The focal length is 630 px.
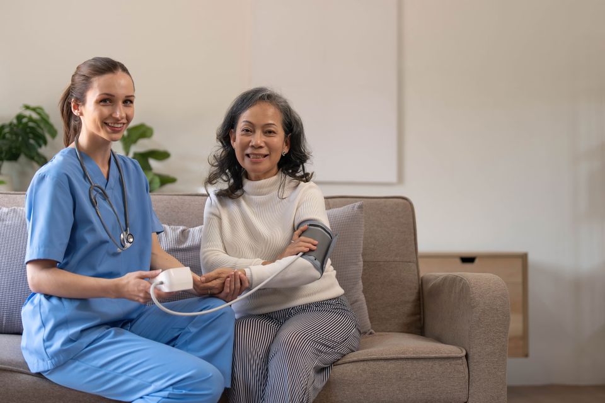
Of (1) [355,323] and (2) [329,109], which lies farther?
(2) [329,109]

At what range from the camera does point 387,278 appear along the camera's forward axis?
2.14 metres

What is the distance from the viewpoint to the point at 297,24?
10.9ft

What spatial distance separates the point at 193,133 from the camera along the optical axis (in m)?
3.32

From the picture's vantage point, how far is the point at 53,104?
3281 mm

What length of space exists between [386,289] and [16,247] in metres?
1.21

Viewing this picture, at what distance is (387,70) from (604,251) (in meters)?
1.49

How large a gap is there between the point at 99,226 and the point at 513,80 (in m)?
2.58

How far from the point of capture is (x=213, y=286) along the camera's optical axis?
5.19 ft

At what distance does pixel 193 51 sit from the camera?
132 inches

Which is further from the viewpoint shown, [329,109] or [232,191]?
[329,109]

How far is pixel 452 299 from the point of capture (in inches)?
72.6

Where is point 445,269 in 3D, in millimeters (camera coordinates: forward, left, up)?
(2998, -680, -326)

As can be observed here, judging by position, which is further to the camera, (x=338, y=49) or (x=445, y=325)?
(x=338, y=49)

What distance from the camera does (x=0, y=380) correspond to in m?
1.53

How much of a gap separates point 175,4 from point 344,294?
6.76 feet

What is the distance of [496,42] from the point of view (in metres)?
3.37

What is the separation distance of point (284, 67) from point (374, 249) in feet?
4.84

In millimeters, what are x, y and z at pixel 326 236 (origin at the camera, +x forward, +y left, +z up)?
(1697, -64, -94)

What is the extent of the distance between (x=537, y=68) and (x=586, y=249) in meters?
1.00

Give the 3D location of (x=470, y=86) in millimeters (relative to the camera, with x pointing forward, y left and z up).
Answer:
(3359, -896, 614)
